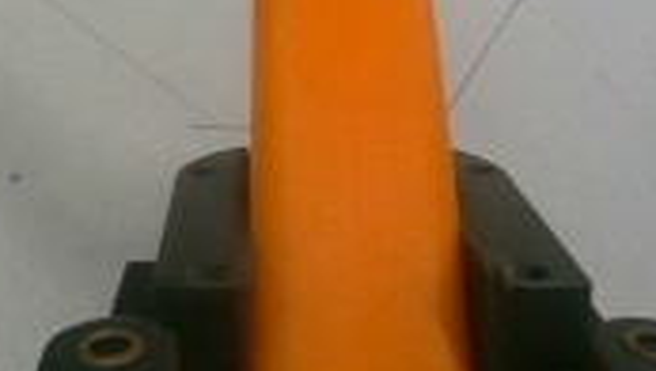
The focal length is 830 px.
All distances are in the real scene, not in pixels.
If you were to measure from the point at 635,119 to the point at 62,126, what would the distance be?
0.156 meters

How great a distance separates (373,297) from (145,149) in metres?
0.142

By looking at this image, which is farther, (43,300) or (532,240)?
(43,300)

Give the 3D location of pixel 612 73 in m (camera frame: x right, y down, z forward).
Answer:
(0.080, -0.032, 0.242)

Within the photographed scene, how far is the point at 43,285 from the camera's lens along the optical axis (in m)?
0.191

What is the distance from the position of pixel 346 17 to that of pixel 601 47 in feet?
0.530

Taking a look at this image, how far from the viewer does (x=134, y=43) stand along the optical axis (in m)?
0.234

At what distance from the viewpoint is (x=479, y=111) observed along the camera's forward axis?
0.757 ft

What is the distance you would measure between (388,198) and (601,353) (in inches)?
1.08

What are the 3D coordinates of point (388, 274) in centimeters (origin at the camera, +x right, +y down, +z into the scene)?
(0.6, 0.9, 8.6)

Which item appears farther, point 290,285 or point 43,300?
point 43,300

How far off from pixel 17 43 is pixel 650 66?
182 mm

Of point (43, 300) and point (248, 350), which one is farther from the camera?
point (43, 300)

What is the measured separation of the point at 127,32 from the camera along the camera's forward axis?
236 millimetres

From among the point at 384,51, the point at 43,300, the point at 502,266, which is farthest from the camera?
the point at 43,300

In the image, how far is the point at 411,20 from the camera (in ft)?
0.350

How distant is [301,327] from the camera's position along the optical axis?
83 millimetres

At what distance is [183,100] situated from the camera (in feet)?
0.736

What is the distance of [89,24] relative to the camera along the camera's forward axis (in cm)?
23.7

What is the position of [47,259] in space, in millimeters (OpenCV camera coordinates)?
(-68, 18, 195)

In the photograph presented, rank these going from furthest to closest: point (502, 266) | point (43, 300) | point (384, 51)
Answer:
point (43, 300)
point (384, 51)
point (502, 266)

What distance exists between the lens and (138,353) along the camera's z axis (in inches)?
2.74

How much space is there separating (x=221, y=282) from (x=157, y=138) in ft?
0.477
